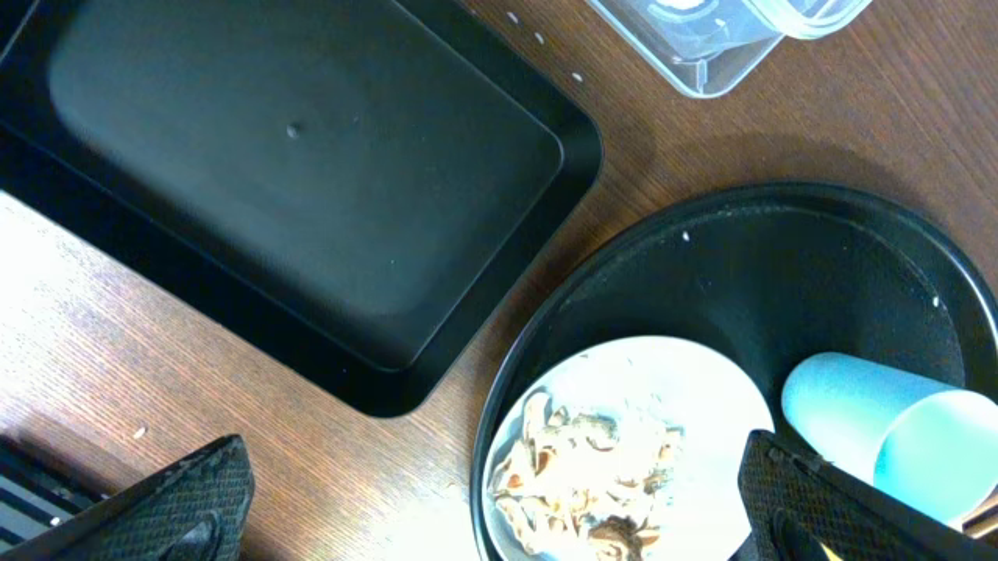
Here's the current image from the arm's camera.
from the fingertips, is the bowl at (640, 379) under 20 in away Yes
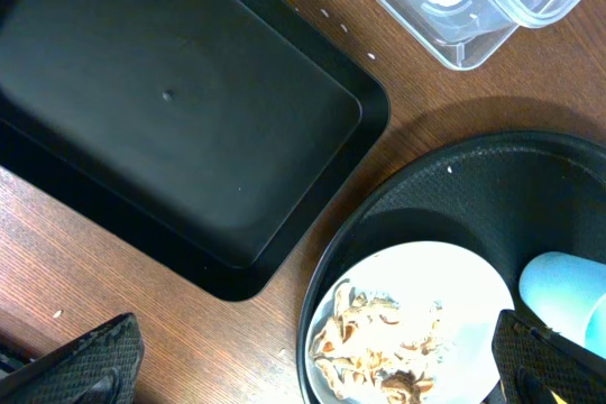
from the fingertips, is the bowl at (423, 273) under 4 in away No
